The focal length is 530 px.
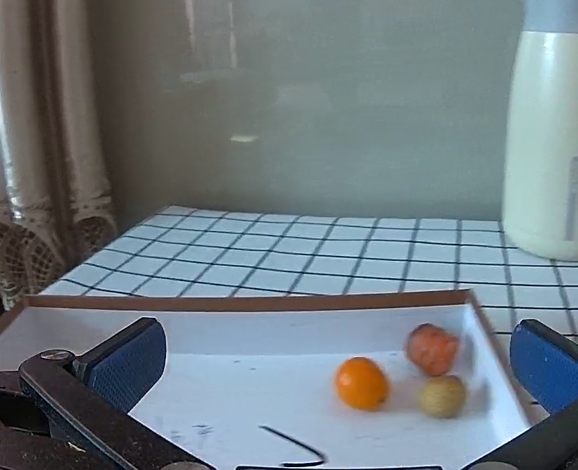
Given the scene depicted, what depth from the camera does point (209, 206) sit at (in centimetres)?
71.6

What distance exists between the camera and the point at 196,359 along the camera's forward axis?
366mm

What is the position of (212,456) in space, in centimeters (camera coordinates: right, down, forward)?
(-4.5, 12.5, 27.7)

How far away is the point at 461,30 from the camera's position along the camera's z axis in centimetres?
53.5

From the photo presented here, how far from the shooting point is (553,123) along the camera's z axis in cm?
42.3

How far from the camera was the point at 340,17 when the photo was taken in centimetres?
57.4

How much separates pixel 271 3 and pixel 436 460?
53.3 centimetres

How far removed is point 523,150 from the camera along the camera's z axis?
458mm

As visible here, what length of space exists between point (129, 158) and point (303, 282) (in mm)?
381

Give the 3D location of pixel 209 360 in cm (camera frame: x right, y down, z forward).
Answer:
(-5.7, 8.9, 36.5)

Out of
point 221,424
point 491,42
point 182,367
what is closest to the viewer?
point 221,424

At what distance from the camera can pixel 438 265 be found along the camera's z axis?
0.48 metres

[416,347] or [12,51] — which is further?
[12,51]

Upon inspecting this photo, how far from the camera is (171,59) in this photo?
2.166ft

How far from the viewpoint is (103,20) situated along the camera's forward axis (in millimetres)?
672

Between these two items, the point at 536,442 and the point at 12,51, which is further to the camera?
the point at 12,51

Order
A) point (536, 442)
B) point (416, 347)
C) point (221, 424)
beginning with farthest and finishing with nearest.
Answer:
point (416, 347)
point (221, 424)
point (536, 442)

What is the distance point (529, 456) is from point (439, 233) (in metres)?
0.51

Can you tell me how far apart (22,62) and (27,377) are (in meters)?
0.62

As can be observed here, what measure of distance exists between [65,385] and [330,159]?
0.57 m

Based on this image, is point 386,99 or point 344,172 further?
point 344,172

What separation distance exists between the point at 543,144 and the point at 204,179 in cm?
43.8

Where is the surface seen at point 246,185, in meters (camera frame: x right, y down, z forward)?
(-0.057, -0.064, 0.687)
